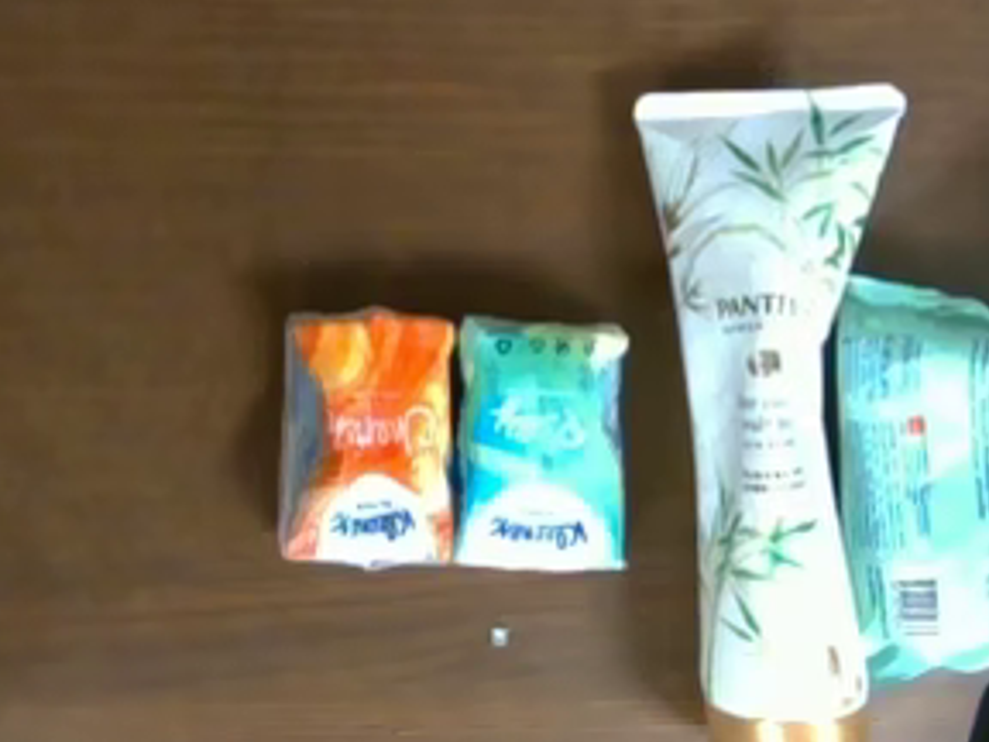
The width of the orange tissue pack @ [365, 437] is 5 centimeters.
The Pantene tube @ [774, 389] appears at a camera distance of 31 centimeters.
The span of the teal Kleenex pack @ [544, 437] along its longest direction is 7 centimeters.
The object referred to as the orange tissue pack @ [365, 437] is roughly 8 centimeters long.
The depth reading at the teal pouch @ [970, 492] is 33 centimeters.
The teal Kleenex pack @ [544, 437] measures 5 centimeters across.
